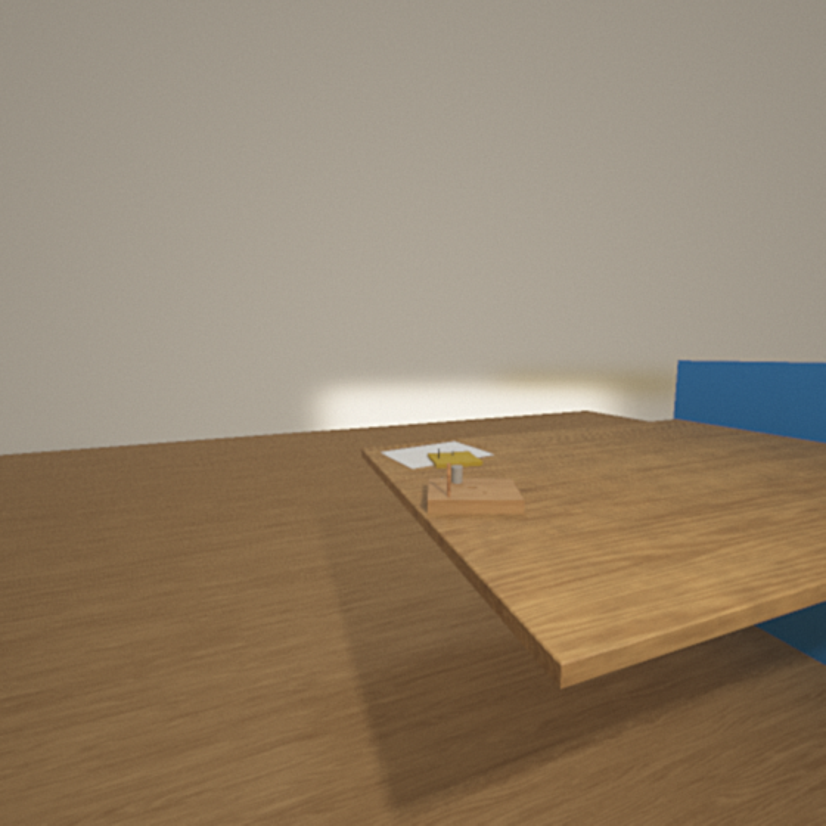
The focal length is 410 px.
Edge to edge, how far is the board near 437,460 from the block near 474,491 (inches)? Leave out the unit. 7
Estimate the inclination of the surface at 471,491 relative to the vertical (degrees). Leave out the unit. 90
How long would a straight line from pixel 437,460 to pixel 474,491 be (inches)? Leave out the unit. 12
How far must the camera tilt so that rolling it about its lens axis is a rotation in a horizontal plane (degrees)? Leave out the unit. 81
